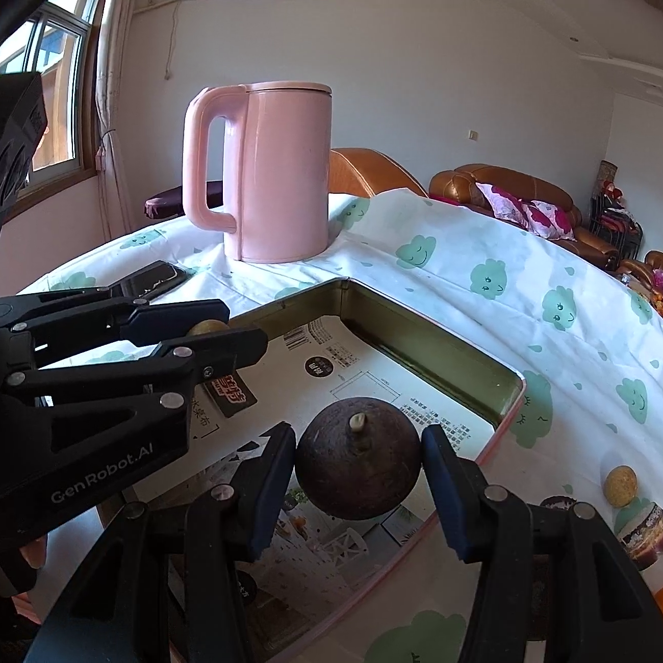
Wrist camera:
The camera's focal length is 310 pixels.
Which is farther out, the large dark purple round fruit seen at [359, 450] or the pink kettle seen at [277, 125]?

In this photo, of the large dark purple round fruit seen at [359, 450] and the pink kettle seen at [277, 125], the more distant one is the pink kettle.

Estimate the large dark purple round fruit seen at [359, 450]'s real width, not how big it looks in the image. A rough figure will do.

In reality, the large dark purple round fruit seen at [359, 450] is 5 cm wide.

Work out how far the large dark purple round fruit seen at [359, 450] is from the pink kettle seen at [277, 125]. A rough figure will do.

The vector from the large dark purple round fruit seen at [359, 450] to the pink kettle seen at [277, 125] has a length of 32 cm.

